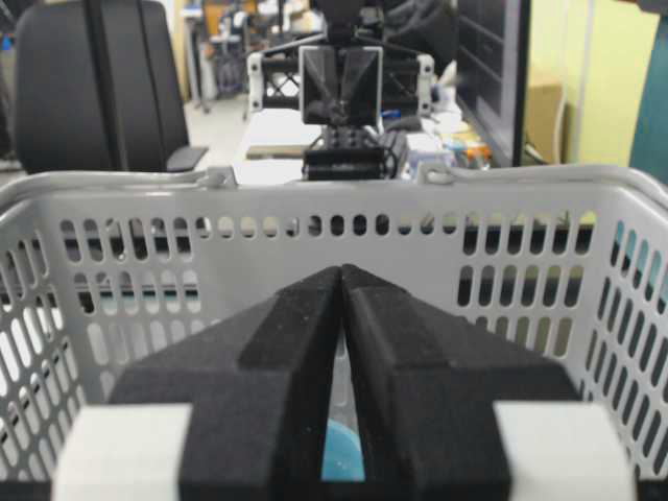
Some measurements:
**Could you figure out which of point column 555, row 374 and point column 51, row 276 is farther away?**
It's point column 51, row 276.

**what depth is point column 204, row 461 at
(Unit: cm)**
8.0cm from the camera.

**Compared with point column 429, row 406, is point column 128, row 184 closer to the camera?**
no

**Depth comparison between point column 603, row 205 and point column 149, row 435: which is farther?**
Point column 603, row 205 is farther.

**Point column 128, row 184 and point column 603, row 205: distance in cm?**
I get 32.6cm.

**Work out how far point column 204, row 461 is from point column 149, row 435. (Unit: cm)**
That's roughly 0.7cm.

